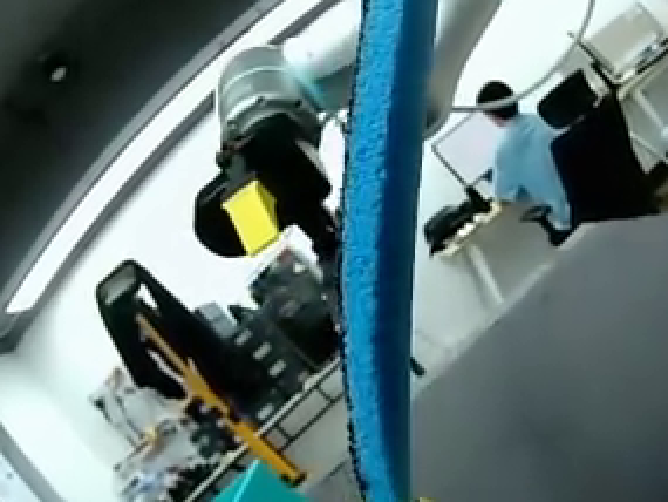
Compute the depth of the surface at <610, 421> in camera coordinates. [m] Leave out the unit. 0.342
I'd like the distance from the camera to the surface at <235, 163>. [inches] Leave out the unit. 12.5
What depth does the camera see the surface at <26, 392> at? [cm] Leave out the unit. 311.4
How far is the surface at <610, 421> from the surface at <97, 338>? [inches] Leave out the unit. 139.5
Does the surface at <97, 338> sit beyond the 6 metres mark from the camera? no
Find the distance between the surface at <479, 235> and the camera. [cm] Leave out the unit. 264.6
